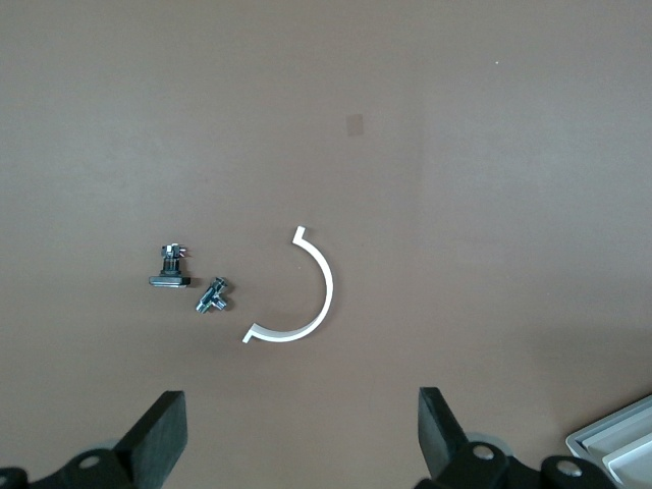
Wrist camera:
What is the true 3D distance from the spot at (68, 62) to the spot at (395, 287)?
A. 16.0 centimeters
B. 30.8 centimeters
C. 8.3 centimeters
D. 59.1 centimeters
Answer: D. 59.1 centimeters
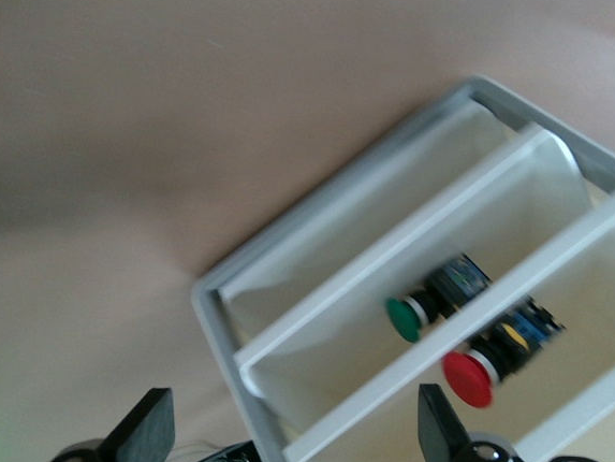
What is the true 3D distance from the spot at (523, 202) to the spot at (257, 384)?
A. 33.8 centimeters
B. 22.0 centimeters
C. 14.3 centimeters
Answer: B. 22.0 centimeters
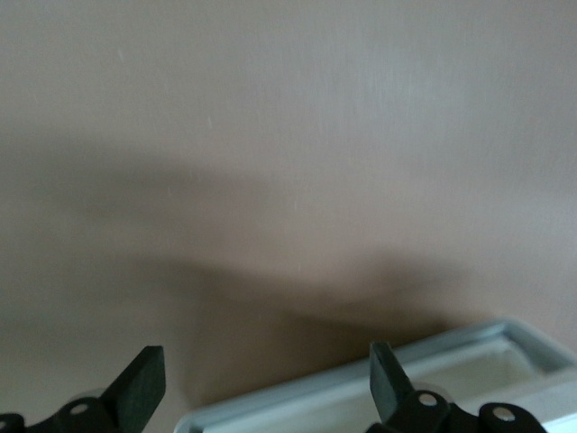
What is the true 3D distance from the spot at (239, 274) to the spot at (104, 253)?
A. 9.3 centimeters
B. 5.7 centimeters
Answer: A. 9.3 centimeters
